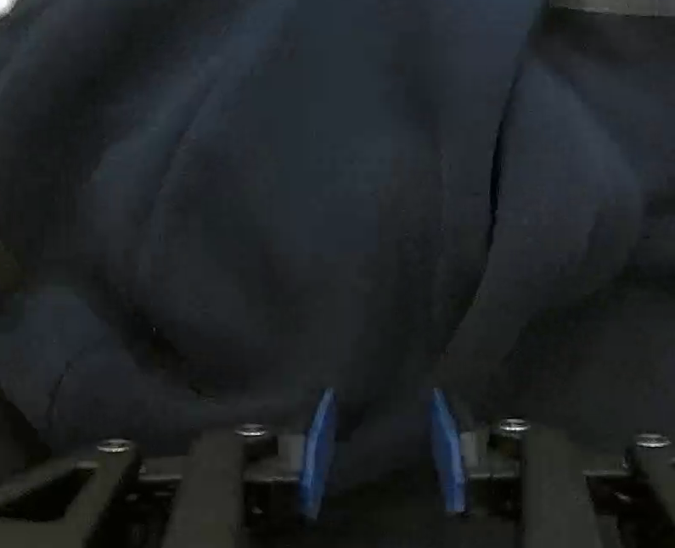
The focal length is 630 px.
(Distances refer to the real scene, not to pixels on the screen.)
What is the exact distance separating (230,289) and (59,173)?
0.090 meters

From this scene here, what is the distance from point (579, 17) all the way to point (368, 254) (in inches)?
5.48

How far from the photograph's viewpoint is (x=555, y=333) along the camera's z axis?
7.46 inches

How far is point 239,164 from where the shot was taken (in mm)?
191

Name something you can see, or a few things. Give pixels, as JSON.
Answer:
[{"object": "dark navy garment", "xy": [292, 147]}]

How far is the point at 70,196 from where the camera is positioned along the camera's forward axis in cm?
21.4

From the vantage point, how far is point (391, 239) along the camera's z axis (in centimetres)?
17.9

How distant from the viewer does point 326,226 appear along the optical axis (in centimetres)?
18.3

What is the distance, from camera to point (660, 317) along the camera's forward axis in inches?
7.33

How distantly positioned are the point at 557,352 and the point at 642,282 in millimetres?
39

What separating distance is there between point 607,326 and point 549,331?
0.065 ft

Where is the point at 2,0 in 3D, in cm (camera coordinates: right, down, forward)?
(-30.9, -24.3, 47.4)

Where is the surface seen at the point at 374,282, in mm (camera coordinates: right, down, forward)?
(10, 2, 176)

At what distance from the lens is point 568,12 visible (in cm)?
22.6

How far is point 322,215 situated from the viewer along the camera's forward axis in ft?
0.606
